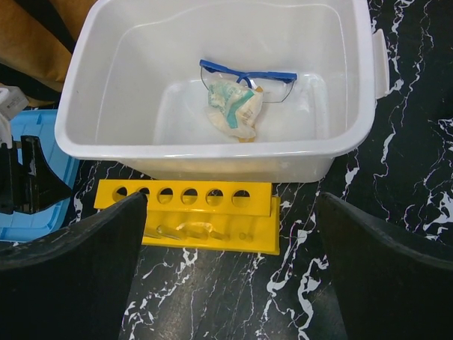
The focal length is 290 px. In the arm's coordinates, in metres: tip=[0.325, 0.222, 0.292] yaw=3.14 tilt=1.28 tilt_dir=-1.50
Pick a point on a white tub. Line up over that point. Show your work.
White tub: at (133, 103)
Where the gripper would land: (282, 255)
Offset right in the image: about -0.198 m
Offset up in the image: about 0.215 m
Image right, in the arm's axes = (cos(yaw), sin(yaw)) = (cos(3.14), sin(3.14)) = (-1.000, 0.002)
Image up, in the arm's axes = (-sin(yaw), cos(yaw)) = (-0.002, -1.000)
Move = offset right * image right + offset up * image up = -0.198 * (-1.000, 0.002) + 0.215 * (-0.002, -1.000) = (0.198, -0.215) m
New position = tip + move = (0.325, 0.222) + (0.198, -0.215) = (0.523, 0.007) m
Distance to move = sqrt(0.198^2 + (-0.215)^2) = 0.292 m
Lined up to begin with (within 0.02 m)? 0.292 >= 0.02, so no
